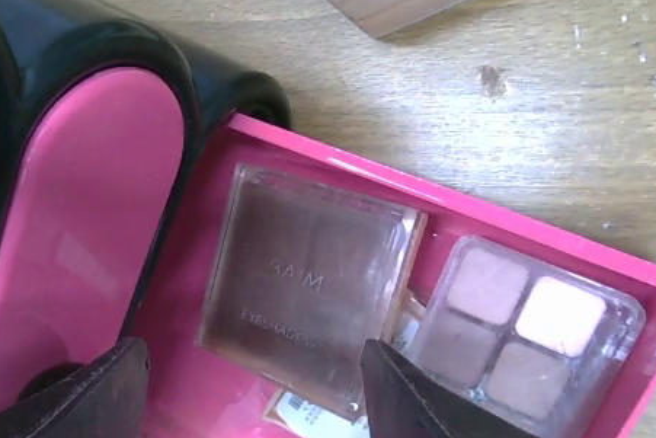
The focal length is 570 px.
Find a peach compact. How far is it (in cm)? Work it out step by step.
Location: (522, 335)
Opposite edges: (432, 296), (610, 377)
Apparent span = sqrt((610 - 432)**2 + (377 - 296)**2) = 196 px
Real span ~ 5.2 cm
Distance from the camera = focal length * real span / apparent span = 570 * 5.2 / 196 = 15.1 cm
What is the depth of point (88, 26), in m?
0.113
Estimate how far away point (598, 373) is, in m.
0.153
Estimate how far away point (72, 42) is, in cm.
11.0
